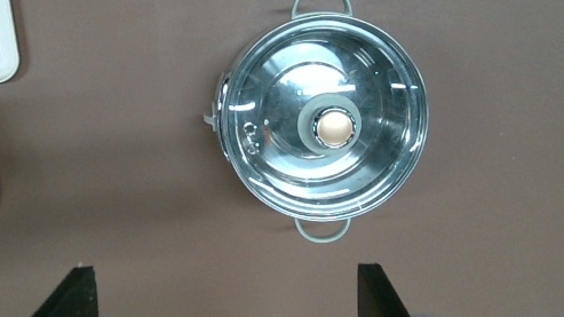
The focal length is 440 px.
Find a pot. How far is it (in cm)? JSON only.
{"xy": [323, 121], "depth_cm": 46.4}
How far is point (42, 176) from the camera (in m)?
0.64
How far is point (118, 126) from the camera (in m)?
0.64
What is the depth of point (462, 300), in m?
0.69
